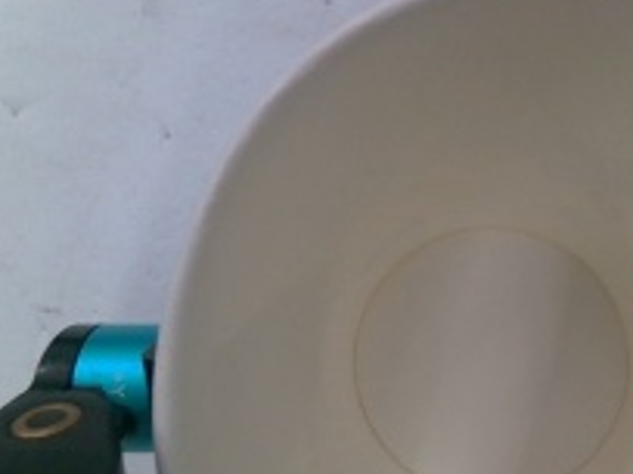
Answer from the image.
What's the depth of the cup at (525, 357) in this frame (cm)?
10.4 cm
I'd like the distance from the camera to pixel (392, 348). I need it in cm.
10.8 cm
Say whether pixel (144, 79) sits closer to the lens than pixel (451, 416) does.
no
